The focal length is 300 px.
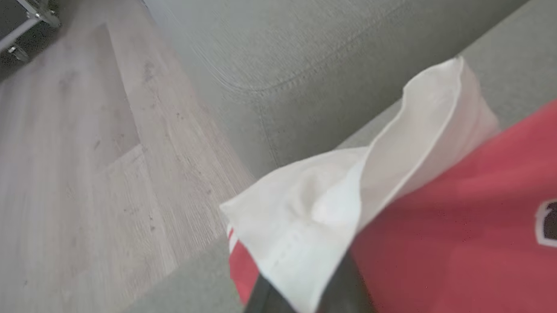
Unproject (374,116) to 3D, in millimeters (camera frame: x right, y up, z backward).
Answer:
(109, 45, -326)

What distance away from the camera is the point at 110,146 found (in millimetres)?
998

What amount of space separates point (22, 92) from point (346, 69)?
1933 millimetres

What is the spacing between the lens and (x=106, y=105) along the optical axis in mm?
1173

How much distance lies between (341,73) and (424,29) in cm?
10.5

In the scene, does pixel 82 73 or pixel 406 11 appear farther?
pixel 82 73

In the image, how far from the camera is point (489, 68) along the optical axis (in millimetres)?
186

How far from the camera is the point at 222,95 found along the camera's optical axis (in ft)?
1.19

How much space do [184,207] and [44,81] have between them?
1.38m

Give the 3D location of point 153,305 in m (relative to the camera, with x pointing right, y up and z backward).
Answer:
(-0.077, -0.093, -0.182)

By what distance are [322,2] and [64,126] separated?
1.24 meters

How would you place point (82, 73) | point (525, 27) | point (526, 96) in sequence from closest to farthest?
point (526, 96), point (525, 27), point (82, 73)

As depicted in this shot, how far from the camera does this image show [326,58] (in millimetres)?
302

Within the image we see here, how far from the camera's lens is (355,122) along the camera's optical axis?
1.064ft

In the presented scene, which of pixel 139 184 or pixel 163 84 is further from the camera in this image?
pixel 163 84

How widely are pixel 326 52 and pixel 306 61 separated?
0.02 meters

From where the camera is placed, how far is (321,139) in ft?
1.07

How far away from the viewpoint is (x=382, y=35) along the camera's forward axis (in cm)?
30.4

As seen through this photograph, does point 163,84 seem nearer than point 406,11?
No

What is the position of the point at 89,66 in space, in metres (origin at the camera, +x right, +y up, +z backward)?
(-0.872, 0.417, -1.468)

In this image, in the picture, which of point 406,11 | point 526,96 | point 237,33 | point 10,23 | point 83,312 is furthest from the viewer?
point 10,23

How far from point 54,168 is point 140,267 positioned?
63.6cm

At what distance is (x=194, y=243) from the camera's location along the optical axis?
64.7cm
